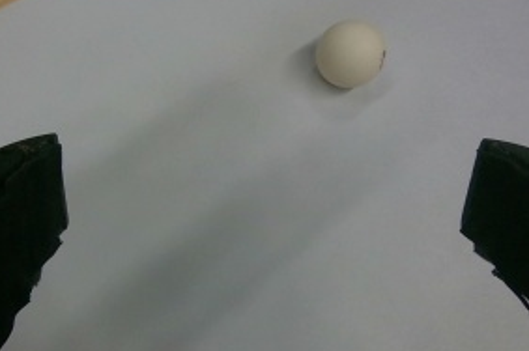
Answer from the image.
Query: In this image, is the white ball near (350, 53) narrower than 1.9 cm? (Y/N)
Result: N
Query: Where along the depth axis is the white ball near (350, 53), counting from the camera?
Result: Looking through the camera, the white ball near (350, 53) is about 22.7 cm away.
